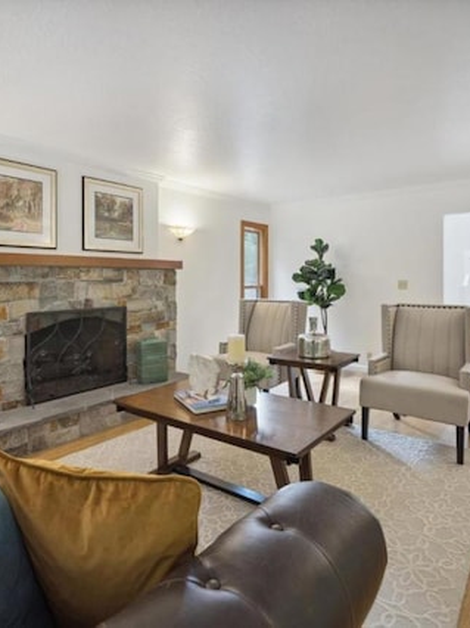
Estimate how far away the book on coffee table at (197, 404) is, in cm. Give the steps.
Opposite edges: (174, 398), (227, 402)
Actual span ≈ 29.3 cm
Apparent span = √((227 - 174)² + (402 - 398)²) = 53 px
Focal length ≈ 430 px
Distance from the camera = focal length × actual span / apparent span = 430 × 29.3 / 53 = 237.7 cm
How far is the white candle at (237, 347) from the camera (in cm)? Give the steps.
Opposite edges: (237, 334), (235, 364)
Actual span ≈ 16.9 cm
Apparent span = √((237 - 235)² + (364 - 334)²) = 30 px
Distance from the camera = focal length × actual span / apparent span = 430 × 16.9 / 30 = 242.2 cm
